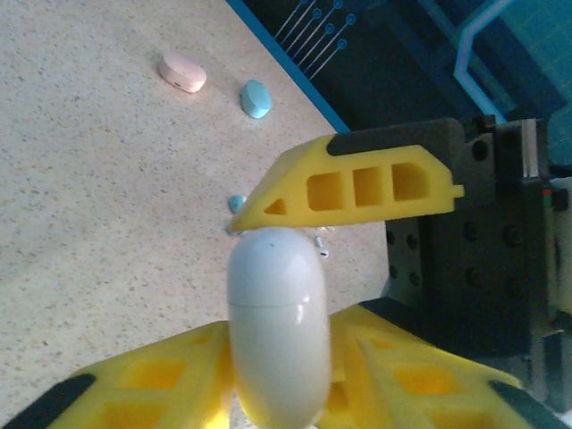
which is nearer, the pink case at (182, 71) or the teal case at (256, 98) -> the pink case
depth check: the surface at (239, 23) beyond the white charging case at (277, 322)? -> yep
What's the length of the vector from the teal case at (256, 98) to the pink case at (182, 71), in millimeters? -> 112 mm
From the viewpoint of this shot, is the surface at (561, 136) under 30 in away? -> yep
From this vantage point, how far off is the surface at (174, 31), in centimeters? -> 50.7 cm
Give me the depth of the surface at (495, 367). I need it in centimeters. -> 10.1 cm
